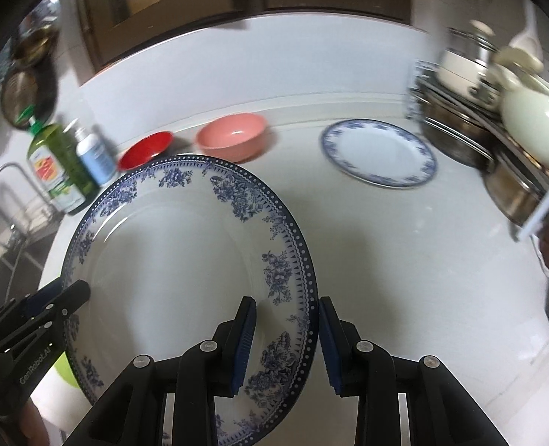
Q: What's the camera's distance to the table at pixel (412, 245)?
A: Estimated at 242 mm.
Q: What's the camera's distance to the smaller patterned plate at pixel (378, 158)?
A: Estimated at 354 mm.
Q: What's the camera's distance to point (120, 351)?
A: Estimated at 111 mm.
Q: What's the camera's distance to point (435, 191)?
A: Estimated at 295 mm.
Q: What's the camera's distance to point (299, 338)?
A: Estimated at 102 mm.
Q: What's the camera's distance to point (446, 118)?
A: Estimated at 312 mm.
